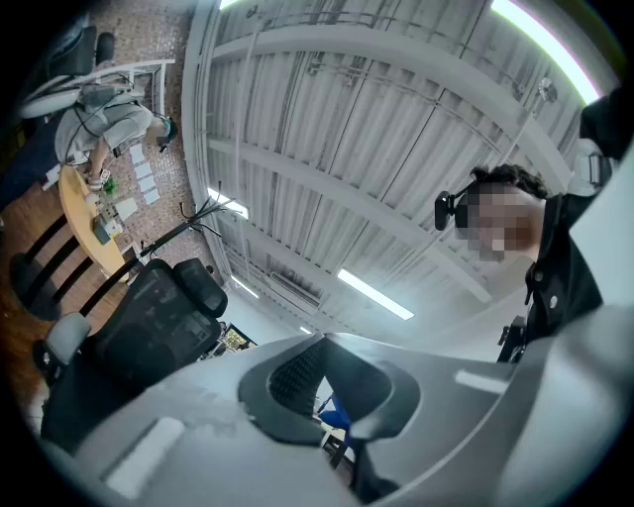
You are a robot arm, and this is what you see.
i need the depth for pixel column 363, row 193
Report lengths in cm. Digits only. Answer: 165.9
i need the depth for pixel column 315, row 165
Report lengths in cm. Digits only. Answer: 175.5
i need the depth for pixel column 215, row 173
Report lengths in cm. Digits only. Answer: 249.4
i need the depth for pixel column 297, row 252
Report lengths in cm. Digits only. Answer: 291.4
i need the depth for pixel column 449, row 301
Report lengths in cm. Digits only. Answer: 193.4
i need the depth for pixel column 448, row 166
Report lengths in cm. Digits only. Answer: 108.3
